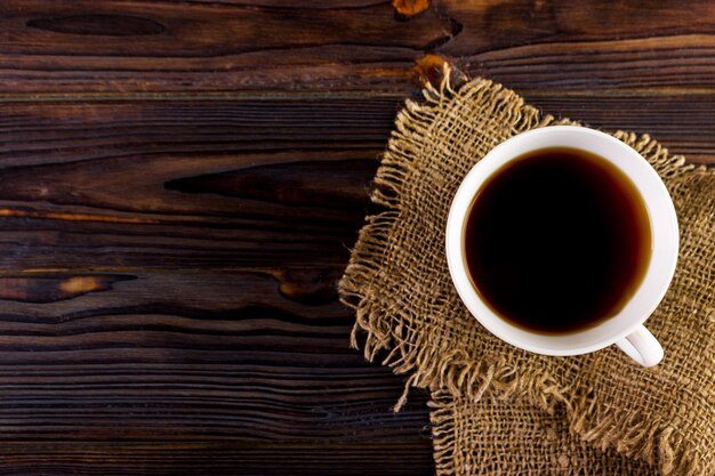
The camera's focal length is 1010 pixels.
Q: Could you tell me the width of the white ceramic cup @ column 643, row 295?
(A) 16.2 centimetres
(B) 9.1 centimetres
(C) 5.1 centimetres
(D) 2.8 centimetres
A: (B) 9.1 centimetres
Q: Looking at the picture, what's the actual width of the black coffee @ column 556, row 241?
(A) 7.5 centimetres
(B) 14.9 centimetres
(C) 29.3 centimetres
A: (A) 7.5 centimetres
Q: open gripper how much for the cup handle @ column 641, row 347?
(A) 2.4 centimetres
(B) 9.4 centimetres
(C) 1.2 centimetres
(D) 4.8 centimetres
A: (C) 1.2 centimetres
